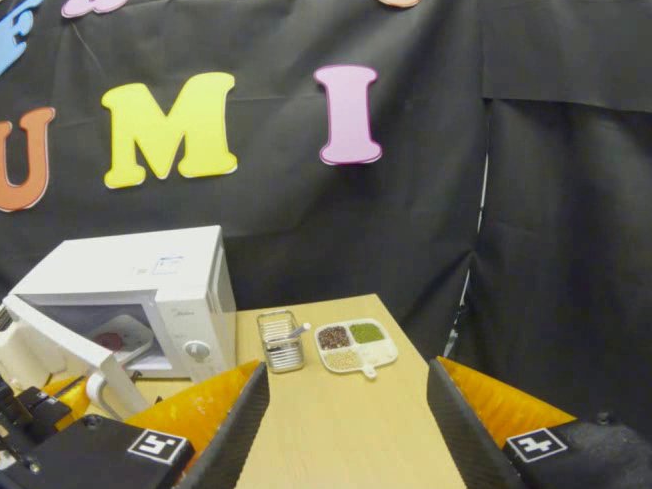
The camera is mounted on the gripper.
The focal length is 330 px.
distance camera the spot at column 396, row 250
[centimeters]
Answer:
Depth: 94.6 cm.
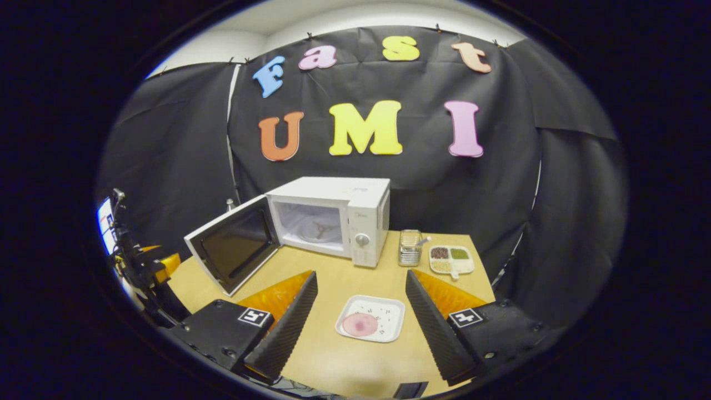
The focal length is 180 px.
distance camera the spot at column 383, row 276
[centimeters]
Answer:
Depth: 51.0 cm.
